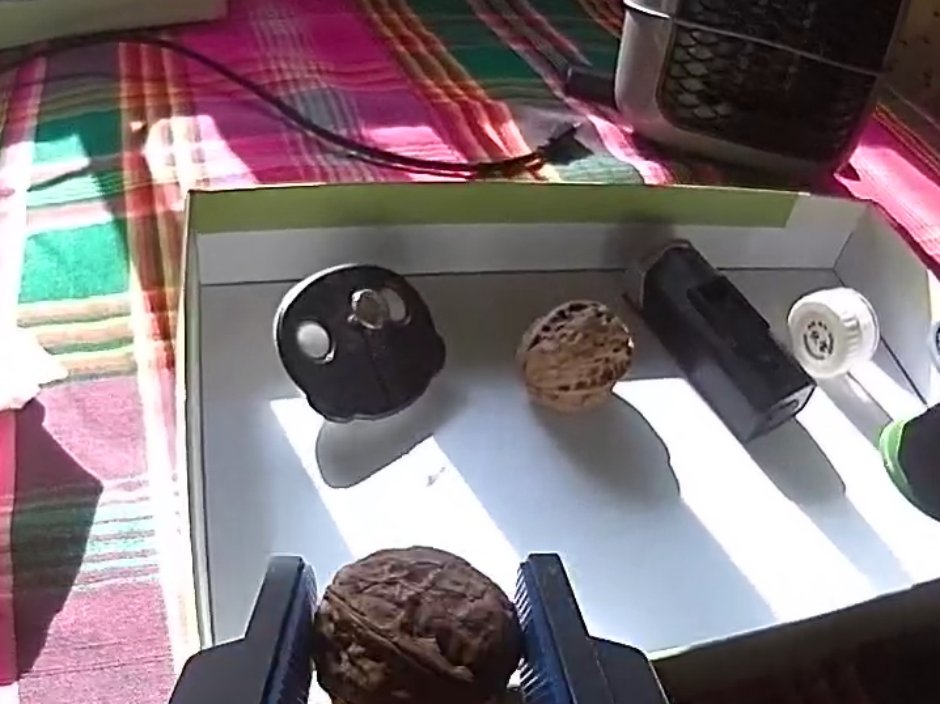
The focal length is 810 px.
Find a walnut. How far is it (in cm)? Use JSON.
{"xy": [415, 637], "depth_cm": 10.4}
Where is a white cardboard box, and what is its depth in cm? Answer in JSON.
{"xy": [699, 543], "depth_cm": 19.5}
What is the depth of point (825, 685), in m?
0.172
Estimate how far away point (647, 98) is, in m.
0.307
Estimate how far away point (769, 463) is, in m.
0.215
